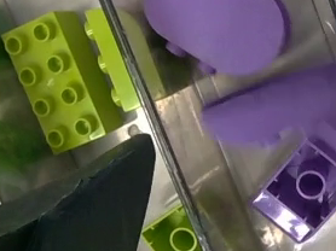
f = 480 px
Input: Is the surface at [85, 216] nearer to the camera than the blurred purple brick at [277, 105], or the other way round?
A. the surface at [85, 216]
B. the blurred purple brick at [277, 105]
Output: A
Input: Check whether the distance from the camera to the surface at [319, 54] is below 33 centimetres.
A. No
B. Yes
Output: B
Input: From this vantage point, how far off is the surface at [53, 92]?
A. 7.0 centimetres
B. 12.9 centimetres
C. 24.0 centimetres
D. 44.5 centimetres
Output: C
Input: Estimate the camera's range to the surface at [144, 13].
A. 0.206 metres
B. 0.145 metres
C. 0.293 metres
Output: A
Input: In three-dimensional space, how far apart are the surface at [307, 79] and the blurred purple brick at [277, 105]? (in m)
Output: 0.018 metres.
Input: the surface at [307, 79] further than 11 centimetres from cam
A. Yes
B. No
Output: A
